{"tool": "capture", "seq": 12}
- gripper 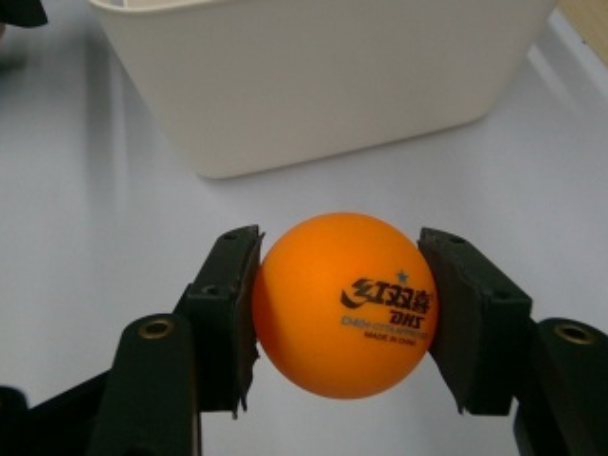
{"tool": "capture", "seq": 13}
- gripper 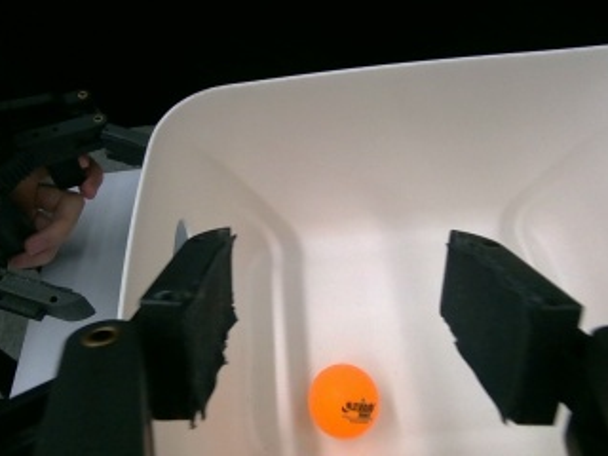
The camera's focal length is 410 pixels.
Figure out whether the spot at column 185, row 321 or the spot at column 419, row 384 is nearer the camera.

The spot at column 185, row 321.

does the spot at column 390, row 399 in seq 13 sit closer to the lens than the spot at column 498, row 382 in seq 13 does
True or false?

False.

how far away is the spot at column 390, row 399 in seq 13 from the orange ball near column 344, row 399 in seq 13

About 4.0 cm.

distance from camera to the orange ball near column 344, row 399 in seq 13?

About 23.8 cm.

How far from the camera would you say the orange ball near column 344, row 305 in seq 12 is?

About 6.3 cm.

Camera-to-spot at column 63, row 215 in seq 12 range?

About 29.5 cm.

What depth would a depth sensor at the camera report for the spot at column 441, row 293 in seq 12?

About 7.6 cm.

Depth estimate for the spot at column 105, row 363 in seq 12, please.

About 24.9 cm.

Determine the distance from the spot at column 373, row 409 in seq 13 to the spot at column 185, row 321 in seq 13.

About 20.4 cm.

